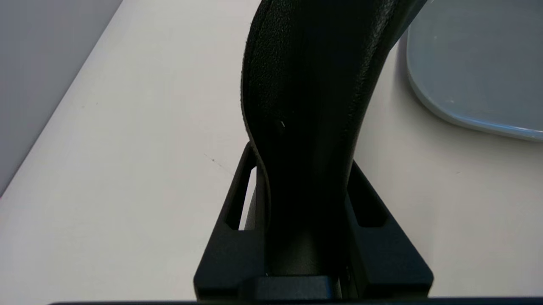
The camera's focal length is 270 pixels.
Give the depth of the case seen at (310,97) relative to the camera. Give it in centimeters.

7.1 cm

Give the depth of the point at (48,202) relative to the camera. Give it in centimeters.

18.3 cm

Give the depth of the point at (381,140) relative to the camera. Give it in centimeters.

17.9 cm

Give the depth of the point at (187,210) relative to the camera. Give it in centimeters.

17.4 cm

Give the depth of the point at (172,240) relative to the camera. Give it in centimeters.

17.0 cm

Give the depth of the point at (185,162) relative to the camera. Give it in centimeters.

18.5 cm

